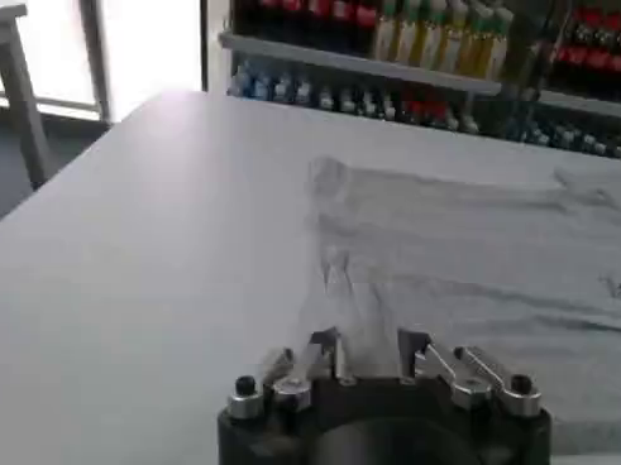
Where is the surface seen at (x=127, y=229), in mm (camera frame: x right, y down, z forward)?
(-145, -2, 345)

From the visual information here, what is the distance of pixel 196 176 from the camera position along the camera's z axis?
42.9 cm

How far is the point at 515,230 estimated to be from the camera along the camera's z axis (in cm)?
41.9

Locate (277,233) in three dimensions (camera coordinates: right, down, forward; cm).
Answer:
(-2.8, 0.1, 36.7)

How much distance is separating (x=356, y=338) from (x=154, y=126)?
376 millimetres

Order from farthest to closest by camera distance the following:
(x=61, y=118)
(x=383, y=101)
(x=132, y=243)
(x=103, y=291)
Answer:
(x=61, y=118) → (x=383, y=101) → (x=132, y=243) → (x=103, y=291)

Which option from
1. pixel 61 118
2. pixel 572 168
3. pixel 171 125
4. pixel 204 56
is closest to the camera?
pixel 171 125

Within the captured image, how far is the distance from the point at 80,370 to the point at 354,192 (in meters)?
0.291

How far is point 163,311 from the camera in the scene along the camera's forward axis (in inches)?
11.01

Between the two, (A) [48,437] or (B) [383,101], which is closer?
(A) [48,437]

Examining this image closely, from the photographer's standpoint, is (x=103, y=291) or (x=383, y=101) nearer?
(x=103, y=291)

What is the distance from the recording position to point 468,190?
0.477 metres

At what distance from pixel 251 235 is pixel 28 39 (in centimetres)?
213.2

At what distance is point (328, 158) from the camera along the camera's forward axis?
490 mm

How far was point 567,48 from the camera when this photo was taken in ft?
4.067

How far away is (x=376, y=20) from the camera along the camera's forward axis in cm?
122.8

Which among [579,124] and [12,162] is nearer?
[579,124]

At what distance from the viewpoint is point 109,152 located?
0.448 m

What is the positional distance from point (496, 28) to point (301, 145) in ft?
3.428

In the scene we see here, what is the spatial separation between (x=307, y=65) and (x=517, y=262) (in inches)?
49.87

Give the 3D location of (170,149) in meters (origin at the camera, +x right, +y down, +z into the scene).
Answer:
(-0.151, -0.090, 0.469)

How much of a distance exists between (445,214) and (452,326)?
0.167 metres

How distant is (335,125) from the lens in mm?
590
